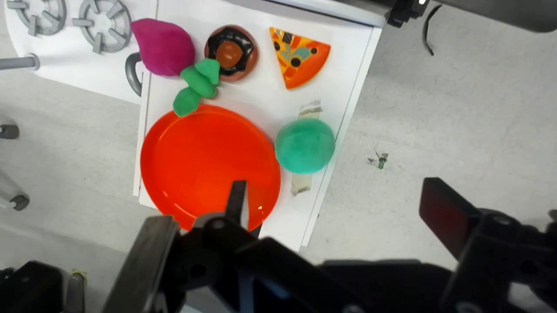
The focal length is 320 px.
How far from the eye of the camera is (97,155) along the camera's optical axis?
1462mm

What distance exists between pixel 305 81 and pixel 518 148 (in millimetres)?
1147

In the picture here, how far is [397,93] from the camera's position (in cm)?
114.7

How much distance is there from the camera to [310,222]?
42.3cm

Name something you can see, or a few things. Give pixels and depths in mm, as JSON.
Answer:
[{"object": "pizza slice", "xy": [299, 57], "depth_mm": 344}, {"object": "magenta plush", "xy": [167, 47], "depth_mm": 336}, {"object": "orange plate", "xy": [209, 157], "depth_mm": 415}, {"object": "brown donut", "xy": [231, 53], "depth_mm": 346}, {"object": "smooth teal ball", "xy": [306, 146], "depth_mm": 334}]

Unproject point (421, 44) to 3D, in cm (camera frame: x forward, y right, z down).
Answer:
(107.5, 48.5, -37.9)

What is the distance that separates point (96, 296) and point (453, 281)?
2.18 meters

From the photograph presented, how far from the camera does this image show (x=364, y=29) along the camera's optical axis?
0.34 meters

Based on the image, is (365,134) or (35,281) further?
(35,281)

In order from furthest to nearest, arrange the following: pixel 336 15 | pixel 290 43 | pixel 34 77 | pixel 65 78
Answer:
pixel 34 77 > pixel 65 78 > pixel 290 43 > pixel 336 15

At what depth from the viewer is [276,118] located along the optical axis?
1.273ft

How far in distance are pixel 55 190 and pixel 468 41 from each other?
6.161 ft

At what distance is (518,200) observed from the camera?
1209mm

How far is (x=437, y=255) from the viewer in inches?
53.04

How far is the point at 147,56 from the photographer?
1.127ft

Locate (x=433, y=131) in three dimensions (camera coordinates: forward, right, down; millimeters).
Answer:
(1175, 573, -92)

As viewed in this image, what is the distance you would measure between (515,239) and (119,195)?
5.427ft

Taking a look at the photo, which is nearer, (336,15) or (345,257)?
(336,15)
